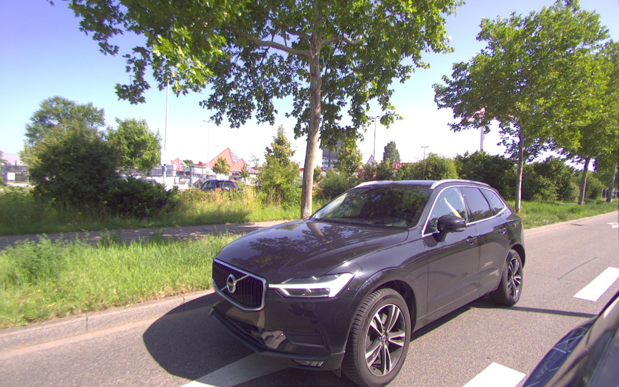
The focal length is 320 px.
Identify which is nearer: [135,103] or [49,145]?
[135,103]

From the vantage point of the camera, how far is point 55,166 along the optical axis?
11205mm

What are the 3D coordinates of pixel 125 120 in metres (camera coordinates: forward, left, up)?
(30.86, 17.32, 6.44)

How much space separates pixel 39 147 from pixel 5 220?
276cm

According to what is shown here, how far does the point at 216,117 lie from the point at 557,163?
52953 mm

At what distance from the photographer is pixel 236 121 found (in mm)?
10547

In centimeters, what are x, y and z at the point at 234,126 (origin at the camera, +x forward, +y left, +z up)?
(1062, 235, 203)

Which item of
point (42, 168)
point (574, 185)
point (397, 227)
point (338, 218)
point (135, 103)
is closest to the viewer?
point (338, 218)

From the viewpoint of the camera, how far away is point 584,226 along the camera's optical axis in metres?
14.5

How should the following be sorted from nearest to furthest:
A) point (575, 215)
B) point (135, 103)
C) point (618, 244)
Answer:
point (135, 103)
point (618, 244)
point (575, 215)

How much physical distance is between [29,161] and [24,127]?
92.9 meters

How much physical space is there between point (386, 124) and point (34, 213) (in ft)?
37.6

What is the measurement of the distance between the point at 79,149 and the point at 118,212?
96.7 inches

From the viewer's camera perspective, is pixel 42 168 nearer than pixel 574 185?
Yes

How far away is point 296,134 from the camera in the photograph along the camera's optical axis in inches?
467

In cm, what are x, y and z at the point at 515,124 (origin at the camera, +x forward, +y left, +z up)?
(1684, -1109, 329)

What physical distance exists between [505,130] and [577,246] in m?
11.3

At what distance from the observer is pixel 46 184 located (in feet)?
36.4

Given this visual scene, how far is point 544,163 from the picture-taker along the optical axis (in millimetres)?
46824

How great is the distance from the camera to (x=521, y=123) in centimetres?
1686

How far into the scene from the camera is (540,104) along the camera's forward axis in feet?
46.3

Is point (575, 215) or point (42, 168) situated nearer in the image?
point (42, 168)

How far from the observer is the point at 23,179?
38.2 feet
